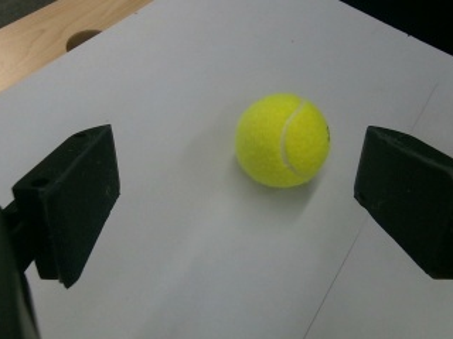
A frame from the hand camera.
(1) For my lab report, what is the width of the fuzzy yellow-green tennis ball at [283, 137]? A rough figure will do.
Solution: Approximately 6 cm.
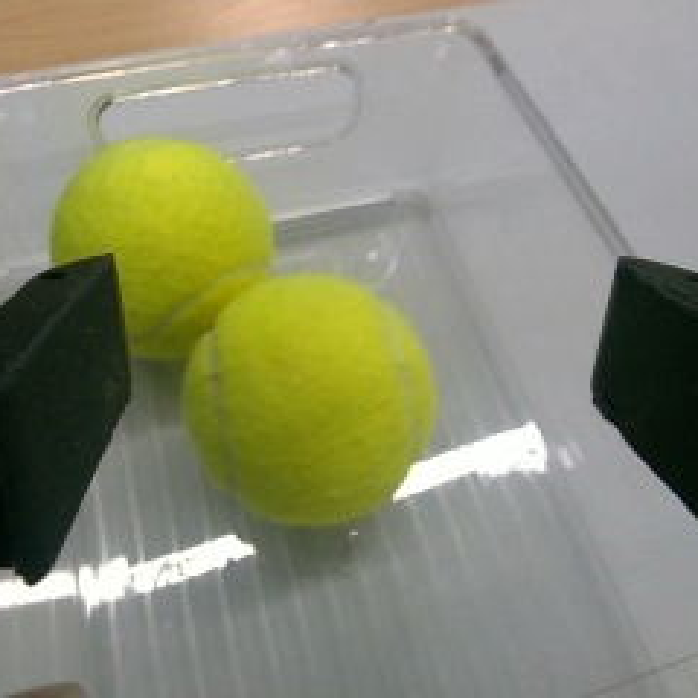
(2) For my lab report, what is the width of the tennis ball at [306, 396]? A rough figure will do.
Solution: Approximately 6 cm.
